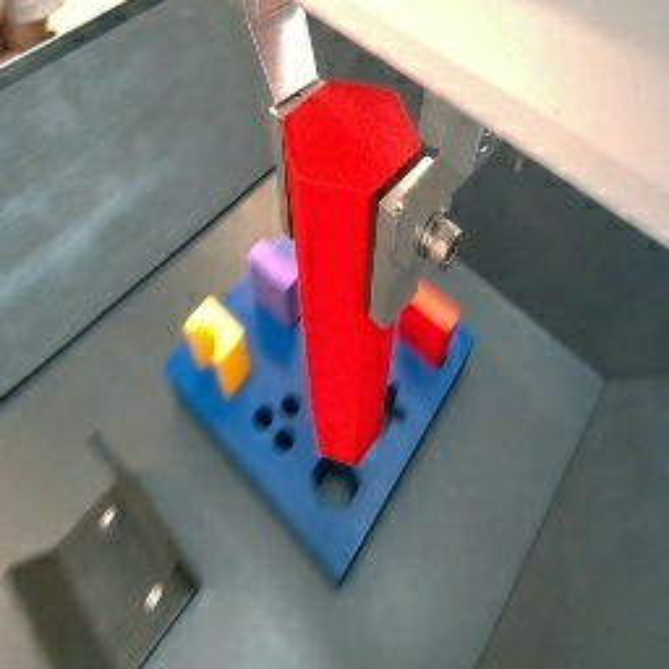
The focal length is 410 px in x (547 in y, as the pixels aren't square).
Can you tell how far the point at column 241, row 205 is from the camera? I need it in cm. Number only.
57.1
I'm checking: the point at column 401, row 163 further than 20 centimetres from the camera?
Nope.
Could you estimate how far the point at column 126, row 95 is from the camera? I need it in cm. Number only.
50.0
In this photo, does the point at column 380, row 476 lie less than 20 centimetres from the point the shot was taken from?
Nope.
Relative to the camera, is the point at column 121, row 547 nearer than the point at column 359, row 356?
Nope.
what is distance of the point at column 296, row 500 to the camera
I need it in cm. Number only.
35.1
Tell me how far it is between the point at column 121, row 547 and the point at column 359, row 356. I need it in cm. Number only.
32.9
